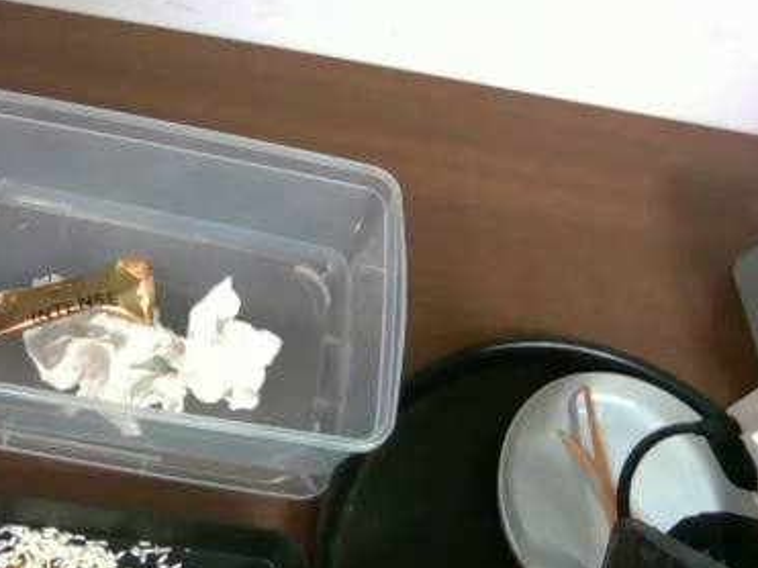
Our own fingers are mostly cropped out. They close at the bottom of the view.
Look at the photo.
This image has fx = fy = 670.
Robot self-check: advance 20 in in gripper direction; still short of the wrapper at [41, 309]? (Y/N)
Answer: N.
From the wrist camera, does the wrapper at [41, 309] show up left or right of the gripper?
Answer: Left for the wrapper at [41, 309].
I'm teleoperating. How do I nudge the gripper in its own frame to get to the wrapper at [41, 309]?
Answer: You'd move 5.9 in to the left, 3.9 in down and 11.7 in forward.
